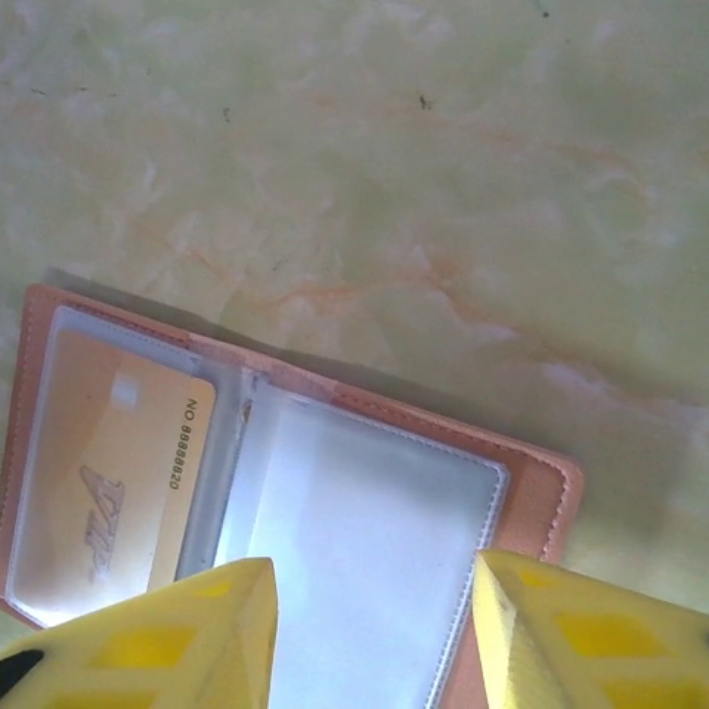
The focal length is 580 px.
[request] For the quickest grab of the card holder at (x=536, y=479), should the gripper parked at the left or right edge of the picture be used?
[reply] right
[request] Compared with the right side of the image, does the left side show less or more of the card holder at (x=536, y=479)?
[reply] less
